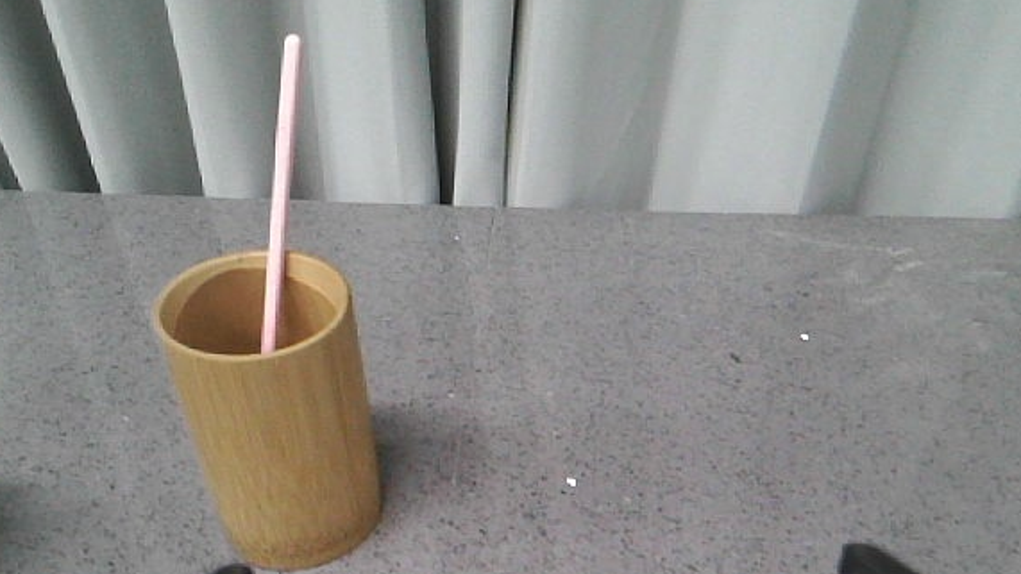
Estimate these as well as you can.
Depth reading at the bamboo cylinder? [inches] Leave out the unit. Answer: 14.1
how wide the bamboo cylinder is? [inches] Leave out the unit. Answer: 2.9
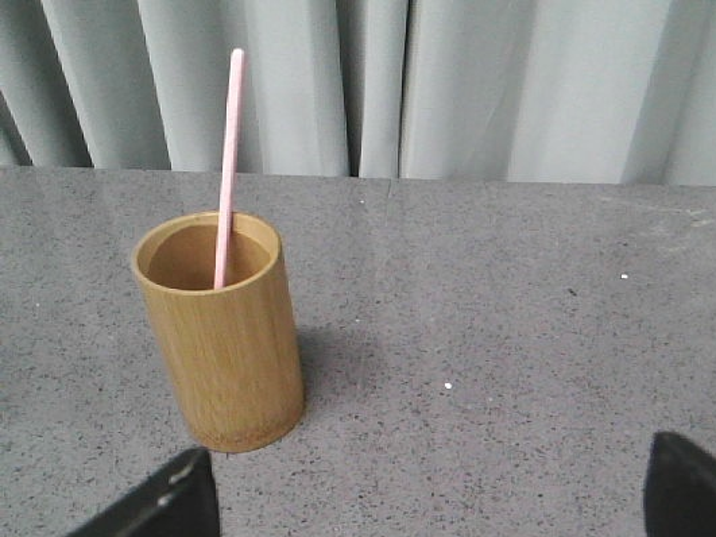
Depth reading at the bamboo cylinder? [inches] Leave out the unit. Answer: 14.0
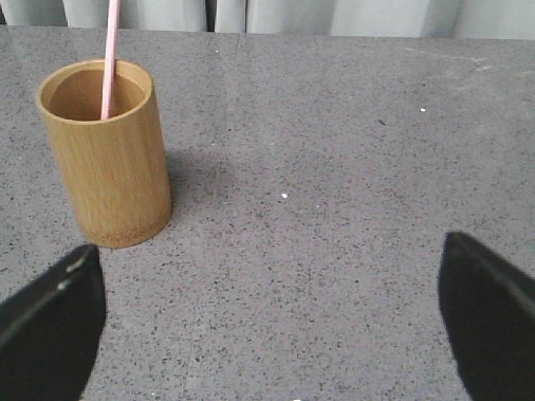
Depth reading at the bamboo cylinder? [inches] Leave out the unit. Answer: 14.0
